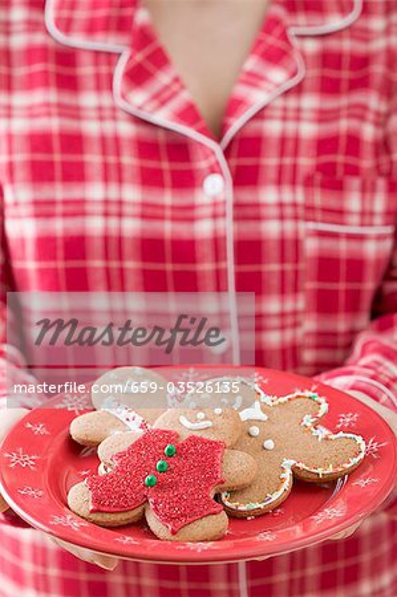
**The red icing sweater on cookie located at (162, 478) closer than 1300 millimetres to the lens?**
yes

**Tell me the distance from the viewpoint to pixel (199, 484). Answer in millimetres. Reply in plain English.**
Seen from the camera, pixel (199, 484) lies at a depth of 682 millimetres.

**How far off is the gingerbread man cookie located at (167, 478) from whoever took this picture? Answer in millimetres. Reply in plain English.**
The gingerbread man cookie located at (167, 478) has a depth from the camera of 687 millimetres.

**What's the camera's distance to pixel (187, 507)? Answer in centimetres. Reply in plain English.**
In this image, the depth of pixel (187, 507) is roughly 67 centimetres.

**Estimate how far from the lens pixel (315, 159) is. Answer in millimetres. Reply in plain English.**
Seen from the camera, pixel (315, 159) lies at a depth of 890 millimetres.

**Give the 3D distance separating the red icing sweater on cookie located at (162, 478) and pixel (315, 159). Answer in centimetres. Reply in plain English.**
Between the red icing sweater on cookie located at (162, 478) and pixel (315, 159), the distance is 30 centimetres.

